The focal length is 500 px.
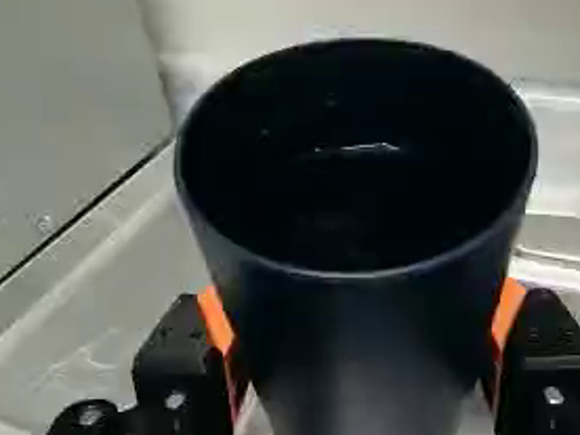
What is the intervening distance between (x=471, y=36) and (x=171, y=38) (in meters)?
0.33

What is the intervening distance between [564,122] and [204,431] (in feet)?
1.34

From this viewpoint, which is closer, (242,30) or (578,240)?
(578,240)

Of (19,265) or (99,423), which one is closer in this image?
(99,423)

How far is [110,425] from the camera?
13.1 cm

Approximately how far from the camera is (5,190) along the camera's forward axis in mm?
399

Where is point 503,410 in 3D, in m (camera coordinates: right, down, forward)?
(0.057, 0.052, 0.132)

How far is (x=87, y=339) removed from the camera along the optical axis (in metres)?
0.40

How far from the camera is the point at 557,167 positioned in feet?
1.43

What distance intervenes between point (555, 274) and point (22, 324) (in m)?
0.41

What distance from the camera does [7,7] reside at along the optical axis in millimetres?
368

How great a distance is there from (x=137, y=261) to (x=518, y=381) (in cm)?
38.3

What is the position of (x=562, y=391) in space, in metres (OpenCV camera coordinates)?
(0.067, 0.043, 0.119)

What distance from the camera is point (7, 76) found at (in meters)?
0.38

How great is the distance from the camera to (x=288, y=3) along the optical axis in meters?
0.48

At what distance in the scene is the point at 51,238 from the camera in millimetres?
453

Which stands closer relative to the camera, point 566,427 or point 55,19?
point 566,427

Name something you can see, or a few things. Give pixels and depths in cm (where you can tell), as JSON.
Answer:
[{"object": "shallow tray", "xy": [68, 318], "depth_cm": 41.4}, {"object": "dark cup", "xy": [373, 370]}]
